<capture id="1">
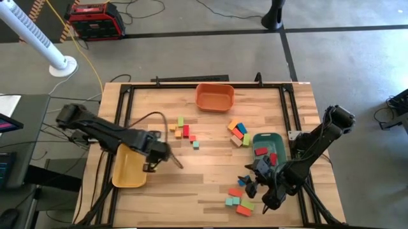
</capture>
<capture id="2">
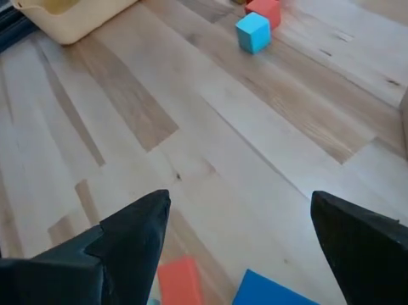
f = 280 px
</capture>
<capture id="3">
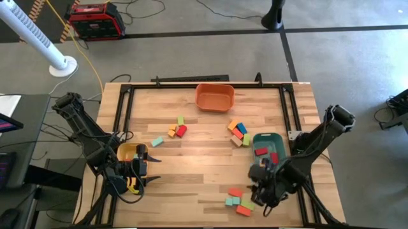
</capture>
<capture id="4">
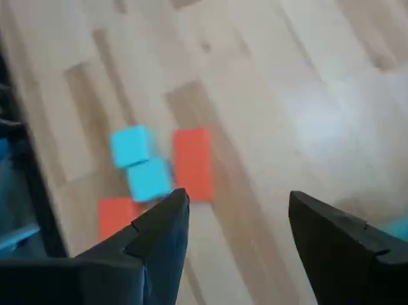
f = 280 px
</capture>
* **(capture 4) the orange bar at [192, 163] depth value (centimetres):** 23
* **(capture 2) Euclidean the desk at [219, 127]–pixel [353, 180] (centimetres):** 14
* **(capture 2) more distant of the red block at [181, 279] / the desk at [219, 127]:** desk
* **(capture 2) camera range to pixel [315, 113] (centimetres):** 27
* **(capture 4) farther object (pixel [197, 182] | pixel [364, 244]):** pixel [197, 182]
